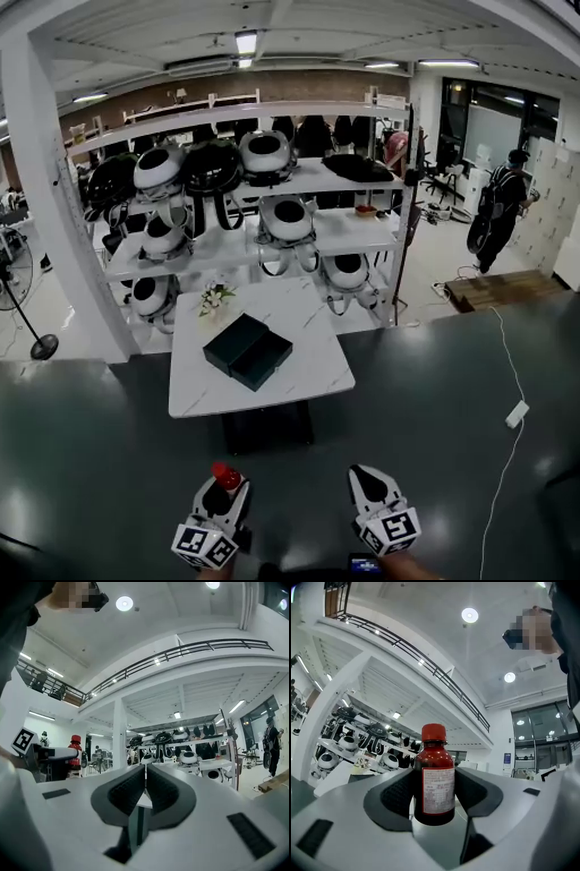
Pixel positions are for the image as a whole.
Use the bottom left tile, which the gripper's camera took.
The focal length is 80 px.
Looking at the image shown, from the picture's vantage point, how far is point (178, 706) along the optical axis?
10.100ft

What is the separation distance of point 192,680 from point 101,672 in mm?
4464

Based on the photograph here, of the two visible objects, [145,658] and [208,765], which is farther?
[145,658]

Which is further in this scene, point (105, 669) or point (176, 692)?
point (105, 669)

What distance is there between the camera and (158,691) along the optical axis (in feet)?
7.313

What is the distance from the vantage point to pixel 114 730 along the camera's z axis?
1841 millimetres

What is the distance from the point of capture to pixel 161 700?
2.641 metres

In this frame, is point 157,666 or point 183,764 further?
point 157,666

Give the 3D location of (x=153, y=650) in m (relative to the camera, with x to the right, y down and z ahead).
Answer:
(0.396, -3.387, 3.032)

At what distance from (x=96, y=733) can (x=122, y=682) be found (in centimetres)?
410.3

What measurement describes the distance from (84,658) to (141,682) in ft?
12.518

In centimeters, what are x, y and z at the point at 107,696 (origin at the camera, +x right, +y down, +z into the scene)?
(-109.1, -87.1, 228.9)

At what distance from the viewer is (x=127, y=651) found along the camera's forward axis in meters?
2.876

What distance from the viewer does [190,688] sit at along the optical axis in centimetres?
204.3

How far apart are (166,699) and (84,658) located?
14.202ft

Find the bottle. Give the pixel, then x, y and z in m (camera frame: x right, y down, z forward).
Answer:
[76,746], at (-0.197, 0.058, 0.205)

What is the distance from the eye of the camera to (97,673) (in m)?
3.803

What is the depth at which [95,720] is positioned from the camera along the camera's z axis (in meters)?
3.801
